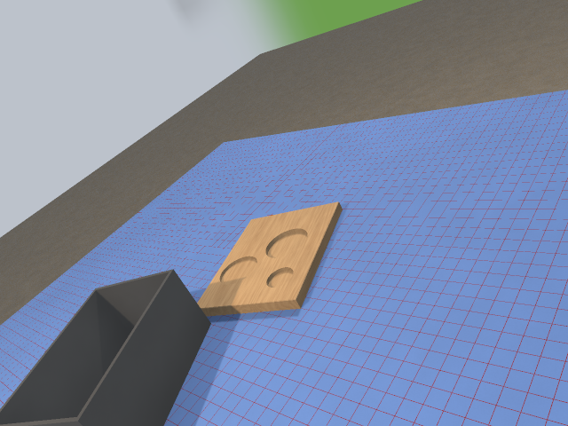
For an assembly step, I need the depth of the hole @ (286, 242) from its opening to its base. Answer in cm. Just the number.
0.5
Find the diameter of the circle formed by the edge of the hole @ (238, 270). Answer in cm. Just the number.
3.9
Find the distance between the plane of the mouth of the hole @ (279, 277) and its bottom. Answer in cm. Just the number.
0.4
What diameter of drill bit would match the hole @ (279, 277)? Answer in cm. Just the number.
2.5
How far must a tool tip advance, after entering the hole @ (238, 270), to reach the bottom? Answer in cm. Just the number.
0.3
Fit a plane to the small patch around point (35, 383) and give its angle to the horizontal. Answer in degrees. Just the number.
90
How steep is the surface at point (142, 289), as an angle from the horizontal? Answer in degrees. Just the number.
90
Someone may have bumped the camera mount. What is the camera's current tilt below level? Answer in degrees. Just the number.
26
